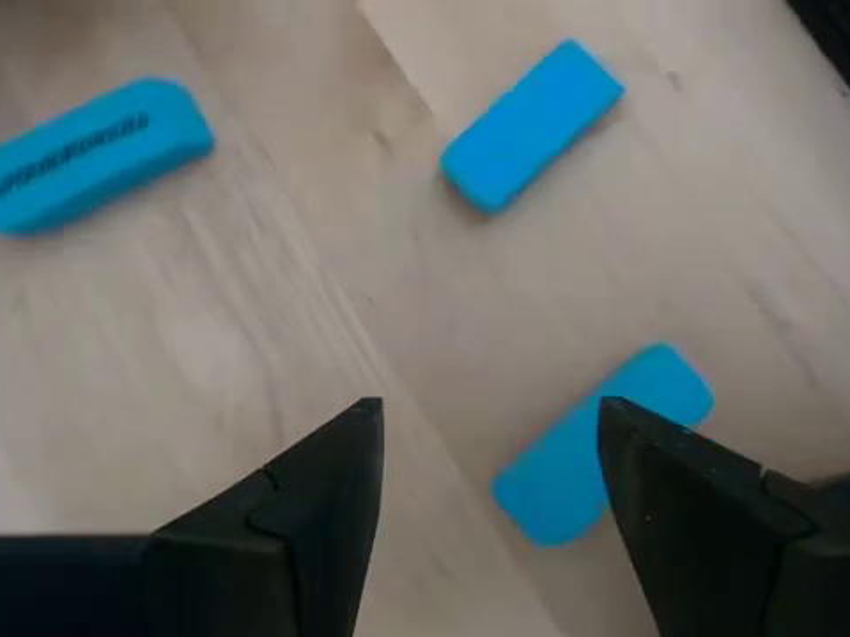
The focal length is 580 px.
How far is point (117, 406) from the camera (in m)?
0.15
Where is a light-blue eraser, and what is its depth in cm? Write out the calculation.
Pixel: (567, 91)
Edges: (501, 96), (557, 155)
Size in the image = √((557 - 501)² + (155 - 96)²) = 81 px
Actual size ≈ 2.2 cm
Distance = focal length × actual size / size in the image = 580 × 2.2 / 81 = 15.8 cm
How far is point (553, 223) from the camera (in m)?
0.16
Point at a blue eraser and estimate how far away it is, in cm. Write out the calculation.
Pixel: (52, 174)
Edges: (66, 114), (107, 200)
Size in the image = √((107 - 66)² + (200 - 114)²) = 95 px
Actual size ≈ 2.4 cm
Distance = focal length × actual size / size in the image = 580 × 2.4 / 95 = 14.7 cm
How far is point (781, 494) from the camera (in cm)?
6.8
